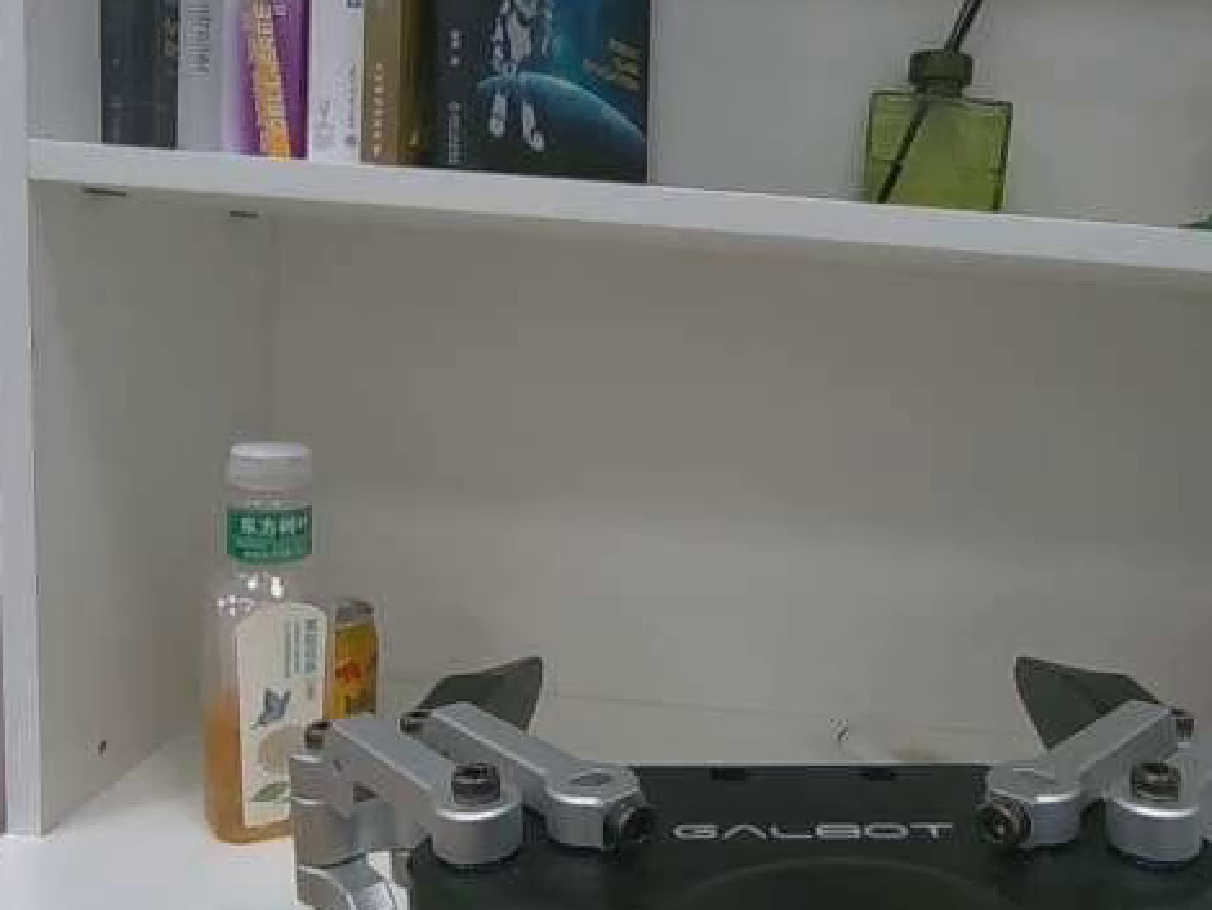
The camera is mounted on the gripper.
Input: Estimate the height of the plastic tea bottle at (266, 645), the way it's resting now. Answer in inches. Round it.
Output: 8 inches.
